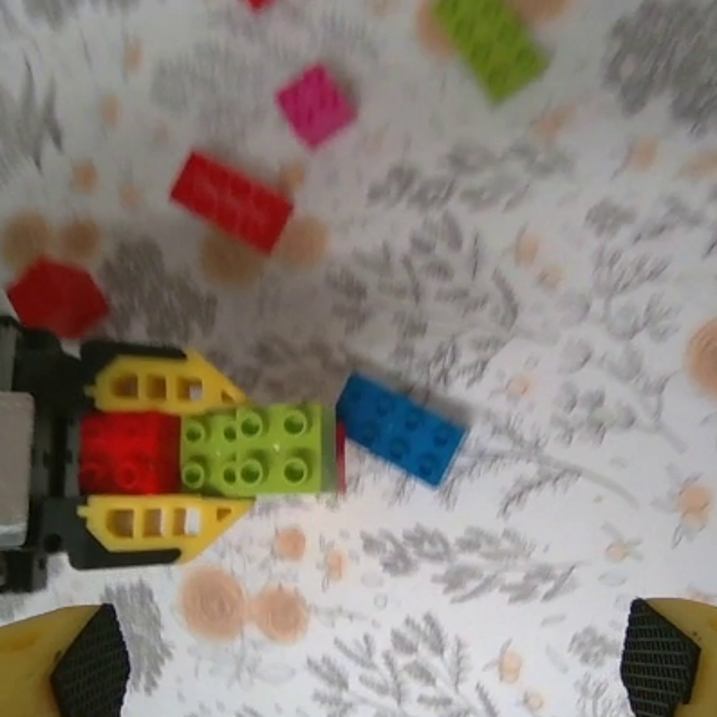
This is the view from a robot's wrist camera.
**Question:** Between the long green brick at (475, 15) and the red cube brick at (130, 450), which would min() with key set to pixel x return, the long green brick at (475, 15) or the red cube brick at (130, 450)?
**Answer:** the red cube brick

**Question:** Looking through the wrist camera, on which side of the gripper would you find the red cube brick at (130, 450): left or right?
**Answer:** left

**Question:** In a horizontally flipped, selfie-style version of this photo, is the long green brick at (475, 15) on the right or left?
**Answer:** left

